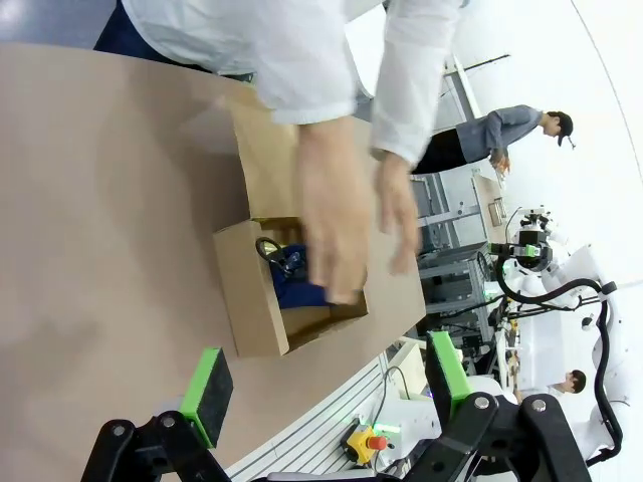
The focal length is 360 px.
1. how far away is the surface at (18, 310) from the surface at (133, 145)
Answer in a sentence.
It comes to 0.25 meters.
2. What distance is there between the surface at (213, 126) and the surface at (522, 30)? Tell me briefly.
Close to 4.08 meters.
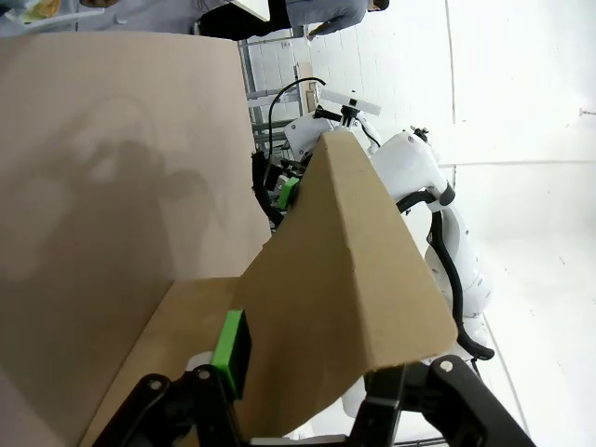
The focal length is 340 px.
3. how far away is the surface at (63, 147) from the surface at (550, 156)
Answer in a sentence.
It comes to 5.21 meters.
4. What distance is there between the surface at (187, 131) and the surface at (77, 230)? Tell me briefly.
Close to 0.24 meters.
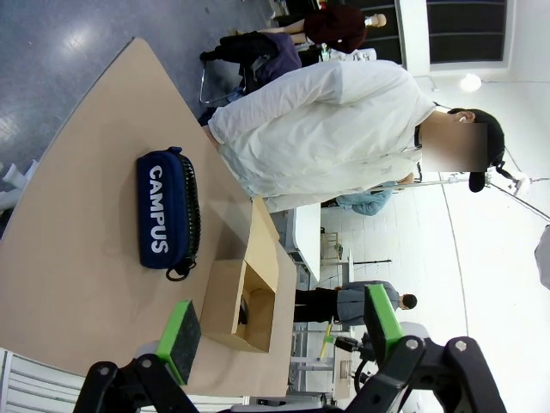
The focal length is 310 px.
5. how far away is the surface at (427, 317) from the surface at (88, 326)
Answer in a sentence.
It comes to 4.40 meters.
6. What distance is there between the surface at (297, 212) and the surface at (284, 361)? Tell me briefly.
Close to 0.71 meters.
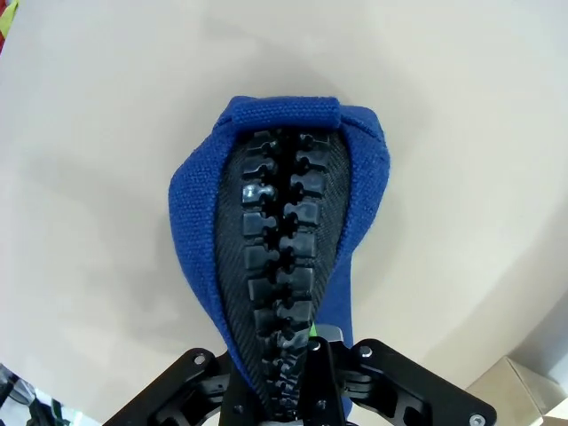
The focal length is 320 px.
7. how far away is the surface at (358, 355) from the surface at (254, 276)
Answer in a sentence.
It comes to 0.05 meters.
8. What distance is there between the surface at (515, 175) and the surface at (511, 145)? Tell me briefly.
Close to 0.02 meters.
